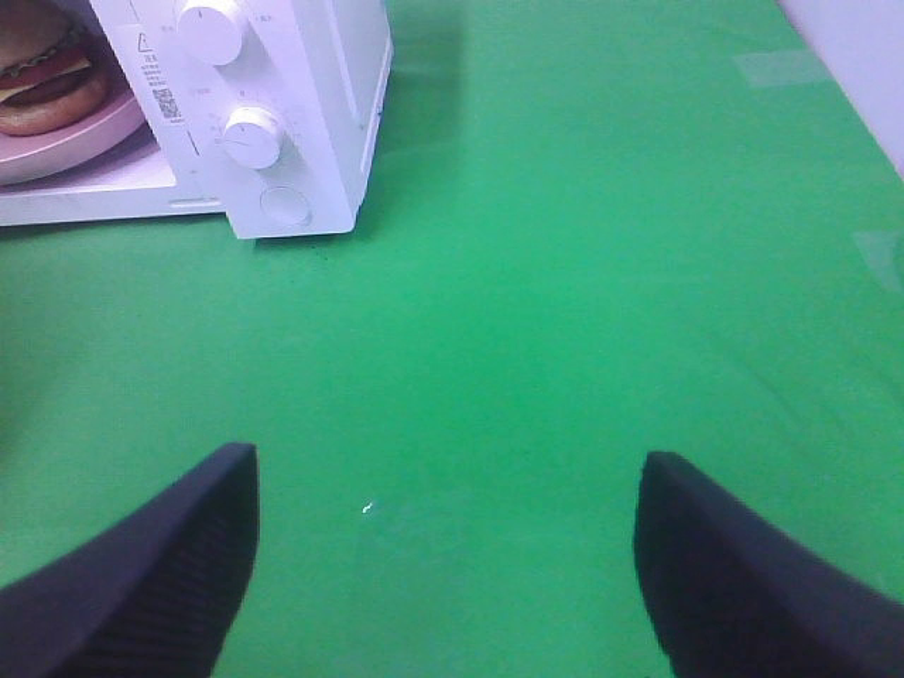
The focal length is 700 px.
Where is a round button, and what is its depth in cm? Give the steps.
Position in the image: (212, 27)
Opposite edges: (177, 33), (246, 33)
Apparent span = 246 − 177 = 69 px
Real span ≈ 3.9 cm
Distance from the camera = focal length × real span / apparent span = 700 × 3.9 / 69 = 39.6 cm
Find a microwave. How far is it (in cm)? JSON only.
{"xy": [243, 112], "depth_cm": 44.8}
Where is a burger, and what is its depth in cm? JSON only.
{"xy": [54, 71], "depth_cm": 56.1}
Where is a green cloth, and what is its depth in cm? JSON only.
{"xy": [619, 253], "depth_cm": 50.8}
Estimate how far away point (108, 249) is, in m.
0.57
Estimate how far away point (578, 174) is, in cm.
57.4
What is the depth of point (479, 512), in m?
0.39
